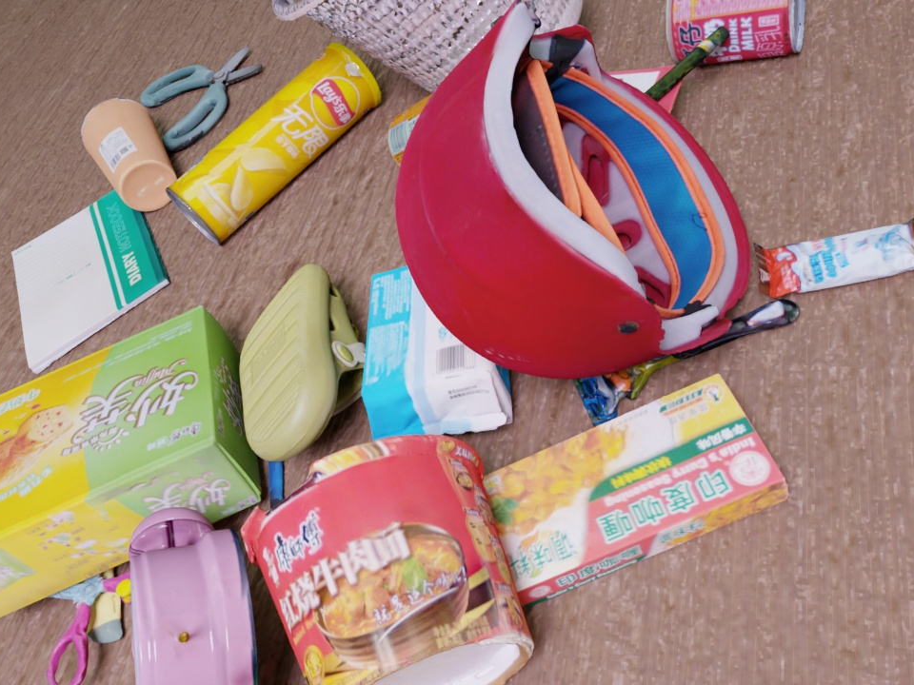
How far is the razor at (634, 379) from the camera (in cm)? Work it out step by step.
Opposite edges: (582, 402), (797, 316)
Real size across the view ≈ 14.2 cm
Size in pixels = √((797 − 582)² + (402 − 316)²) = 232 px
Focal length ≈ 870 px
Depth = focal length × real size / size in pixels = 870 × 14.2 / 232 = 53.2 cm
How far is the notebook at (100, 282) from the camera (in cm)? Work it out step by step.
Opposite edges: (20, 319), (150, 229)
Real size across the view ≈ 15.8 cm
Size in pixels = √((150 − 20)² + (319 − 229)²) = 158 px
Depth = focal length × real size / size in pixels = 870 × 15.8 / 158 = 87.0 cm
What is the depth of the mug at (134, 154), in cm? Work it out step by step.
Opposite edges: (101, 102), (158, 209)
Real size across the view ≈ 12.7 cm
Size in pixels = √((158 − 101)² + (209 − 102)²) = 121 px
Depth = focal length × real size / size in pixels = 870 × 12.7 / 121 = 91.3 cm
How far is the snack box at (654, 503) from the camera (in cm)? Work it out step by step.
Opposite edges: (502, 542), (759, 434)
Real size across the view ≈ 15.7 cm
Size in pixels = √((759 − 502)² + (542 − 434)²) = 279 px
Depth = focal length × real size / size in pixels = 870 × 15.7 / 279 = 49.0 cm
